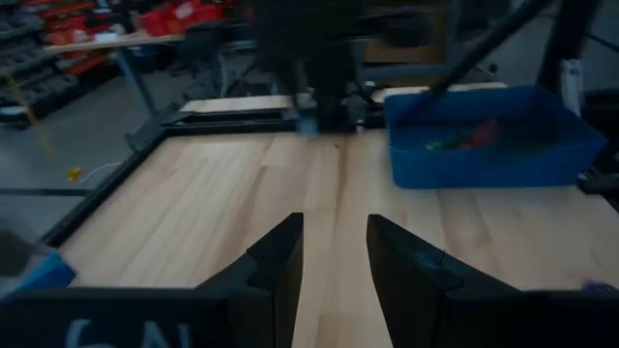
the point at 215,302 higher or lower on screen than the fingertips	lower
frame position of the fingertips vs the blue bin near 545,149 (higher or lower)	lower
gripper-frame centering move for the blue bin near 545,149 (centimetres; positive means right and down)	(28, 4)
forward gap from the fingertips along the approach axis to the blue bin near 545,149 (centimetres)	28
